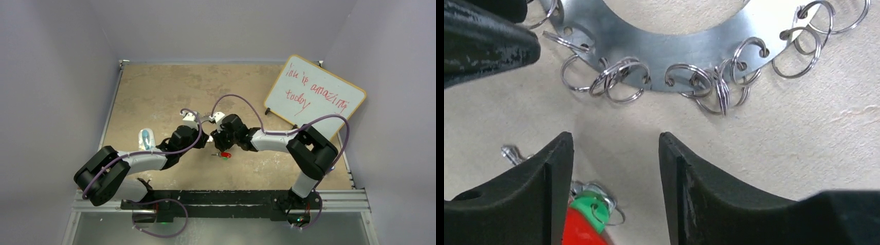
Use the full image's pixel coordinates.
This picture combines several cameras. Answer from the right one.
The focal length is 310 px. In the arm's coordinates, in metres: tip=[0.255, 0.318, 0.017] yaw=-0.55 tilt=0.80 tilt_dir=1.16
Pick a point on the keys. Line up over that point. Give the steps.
Keys: pixel (586, 236)
Spot straight below the gripper: (618, 135)
Offset right in the picture ≈ -0.016 m
Offset up in the picture ≈ -0.053 m
Picture right, in the arm's axes = (cos(yaw), sin(yaw)) = (cos(-0.55), sin(-0.55)) = (0.853, -0.523)
Picture up, in the arm's axes = (-sin(yaw), cos(yaw)) = (0.523, 0.853)
Move = offset right · picture right + offset up · picture up = -0.016 · (0.853, -0.523) + (-0.053) · (0.523, 0.853) = (-0.041, -0.037) m
New position = tip + move = (0.255, 0.318) + (-0.041, -0.037) = (0.214, 0.281) m
Length of the move = √((-0.041)² + (-0.037)²) = 0.055 m
Lined up already (within 0.02 m)? 0.055 ≥ 0.02, so no
